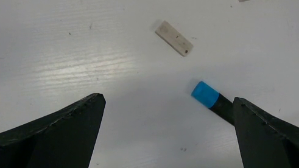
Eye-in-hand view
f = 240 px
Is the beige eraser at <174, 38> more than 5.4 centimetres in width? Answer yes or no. no
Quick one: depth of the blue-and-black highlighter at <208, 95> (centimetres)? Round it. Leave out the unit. 33
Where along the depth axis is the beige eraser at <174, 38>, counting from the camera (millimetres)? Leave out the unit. 336
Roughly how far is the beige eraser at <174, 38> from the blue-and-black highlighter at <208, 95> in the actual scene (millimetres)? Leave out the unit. 93
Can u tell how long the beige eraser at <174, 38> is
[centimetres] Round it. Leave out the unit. 6
